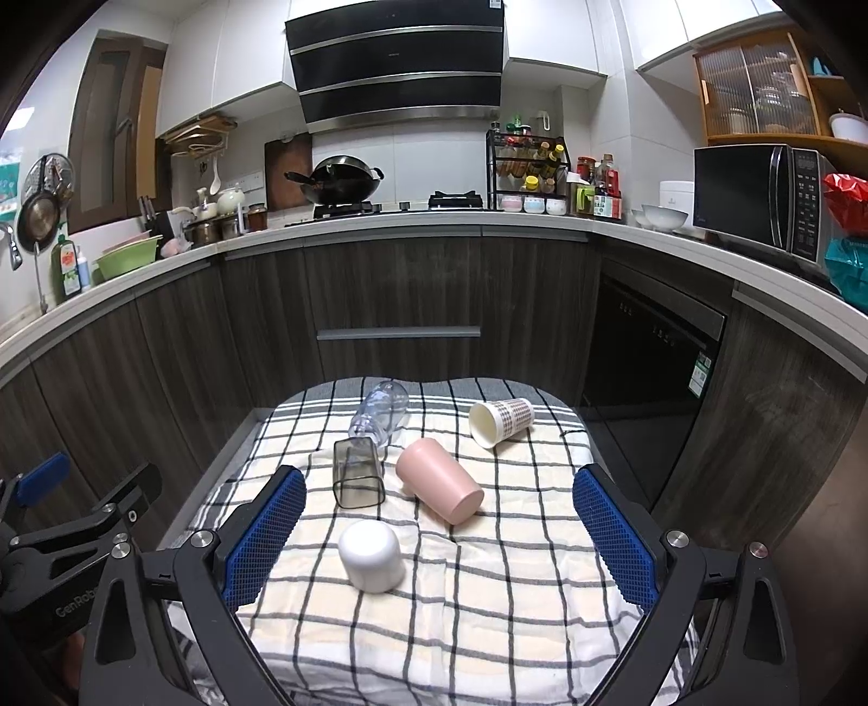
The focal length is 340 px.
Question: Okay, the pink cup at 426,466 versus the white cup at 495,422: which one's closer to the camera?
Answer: pink cup

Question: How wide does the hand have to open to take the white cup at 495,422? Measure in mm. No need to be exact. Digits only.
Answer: 60

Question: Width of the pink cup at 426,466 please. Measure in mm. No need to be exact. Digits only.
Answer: 67

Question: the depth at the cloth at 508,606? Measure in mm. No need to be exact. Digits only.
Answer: 285

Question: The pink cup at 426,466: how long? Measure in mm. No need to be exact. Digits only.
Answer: 120

